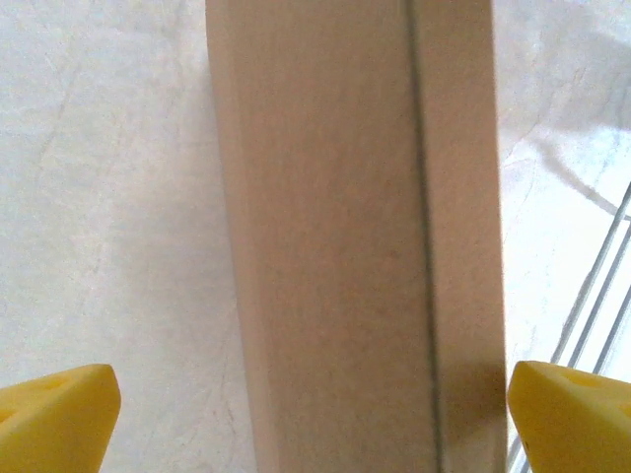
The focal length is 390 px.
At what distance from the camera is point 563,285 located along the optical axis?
1.024ft

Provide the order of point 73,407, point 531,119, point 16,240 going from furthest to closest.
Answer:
point 531,119
point 16,240
point 73,407

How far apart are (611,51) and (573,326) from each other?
8.92 inches

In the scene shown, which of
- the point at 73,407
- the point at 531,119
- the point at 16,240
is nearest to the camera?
the point at 73,407

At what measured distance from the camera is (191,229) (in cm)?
22.5

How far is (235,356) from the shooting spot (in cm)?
23.6

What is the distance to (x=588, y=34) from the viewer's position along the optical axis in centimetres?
30.4

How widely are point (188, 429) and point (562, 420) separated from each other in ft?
0.699

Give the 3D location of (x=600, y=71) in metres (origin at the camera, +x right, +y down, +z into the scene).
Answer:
(0.235, -0.135, 0.310)

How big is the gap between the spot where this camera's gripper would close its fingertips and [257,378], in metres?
0.157

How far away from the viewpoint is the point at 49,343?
20.6cm

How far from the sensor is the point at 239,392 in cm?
23.8

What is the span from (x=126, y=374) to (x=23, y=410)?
0.166 meters

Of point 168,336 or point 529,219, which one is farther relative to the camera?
point 529,219

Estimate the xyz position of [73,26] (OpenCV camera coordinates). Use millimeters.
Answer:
(-124, -111, 201)

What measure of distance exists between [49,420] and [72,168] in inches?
6.74

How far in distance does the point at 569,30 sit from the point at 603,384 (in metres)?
0.326

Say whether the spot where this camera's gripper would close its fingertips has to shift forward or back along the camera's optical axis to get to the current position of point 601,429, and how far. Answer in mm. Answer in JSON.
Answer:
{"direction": "back", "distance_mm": 28}

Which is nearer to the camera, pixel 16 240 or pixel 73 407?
pixel 73 407

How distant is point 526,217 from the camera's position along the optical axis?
0.972ft

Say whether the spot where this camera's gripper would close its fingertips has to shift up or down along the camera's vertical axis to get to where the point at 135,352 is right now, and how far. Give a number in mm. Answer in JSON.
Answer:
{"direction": "down", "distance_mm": 30}

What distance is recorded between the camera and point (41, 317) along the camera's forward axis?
0.204 m

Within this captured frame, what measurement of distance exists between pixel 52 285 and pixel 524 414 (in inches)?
8.68

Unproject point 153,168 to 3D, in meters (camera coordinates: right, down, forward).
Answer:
(-0.088, -0.039, 0.216)

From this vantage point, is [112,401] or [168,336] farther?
[168,336]

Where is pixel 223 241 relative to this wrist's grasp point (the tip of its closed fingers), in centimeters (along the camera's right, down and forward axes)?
(-5.2, -3.3, 13.7)

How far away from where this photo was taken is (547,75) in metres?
0.294
